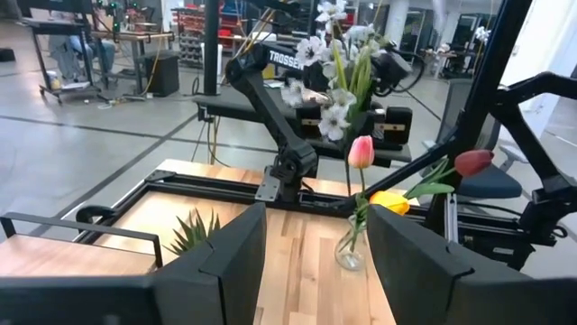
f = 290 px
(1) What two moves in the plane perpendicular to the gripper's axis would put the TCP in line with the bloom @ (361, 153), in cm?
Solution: right 9.4, down 7.6
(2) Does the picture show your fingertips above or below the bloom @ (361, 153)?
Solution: below
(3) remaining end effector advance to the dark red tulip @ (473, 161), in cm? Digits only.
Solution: 27.4
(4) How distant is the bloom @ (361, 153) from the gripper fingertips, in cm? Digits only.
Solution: 33.8
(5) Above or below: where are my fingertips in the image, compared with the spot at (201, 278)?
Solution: above
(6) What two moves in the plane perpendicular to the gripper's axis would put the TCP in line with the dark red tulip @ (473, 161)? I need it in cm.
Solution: right 23.6, down 7.3
